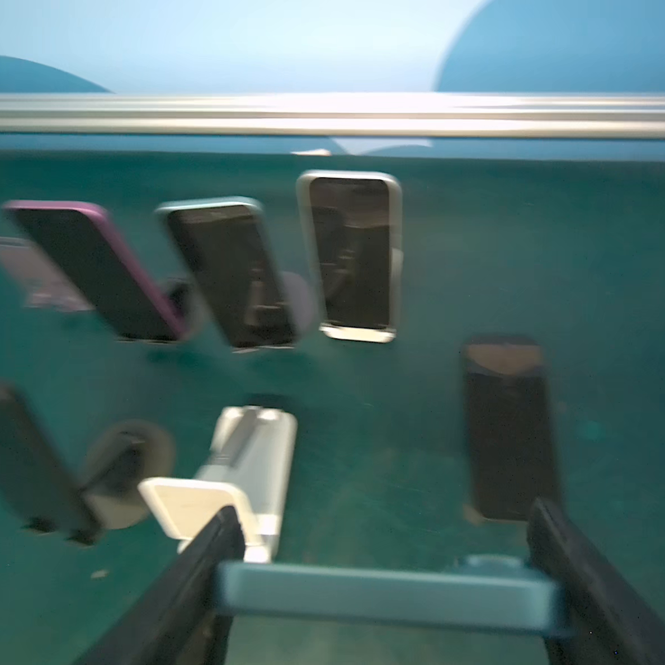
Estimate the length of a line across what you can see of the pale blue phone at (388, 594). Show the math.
Actual size ~ 6.4 cm
Edge pixels: (216, 582), (562, 607)
Apparent size = sqrt((562 - 216)**2 + (607 - 582)**2) = 347 px
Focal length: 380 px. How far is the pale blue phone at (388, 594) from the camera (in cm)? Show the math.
Distance = focal length * actual size / apparent size = 380 * 6.4 / 347 = 7.0 cm
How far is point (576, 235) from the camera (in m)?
0.423
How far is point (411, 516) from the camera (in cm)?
30.5
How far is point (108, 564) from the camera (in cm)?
30.4
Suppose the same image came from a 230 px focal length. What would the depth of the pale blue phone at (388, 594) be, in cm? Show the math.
Distance = focal length * actual size / apparent size = 230 * 6.4 / 347 = 4.2 cm
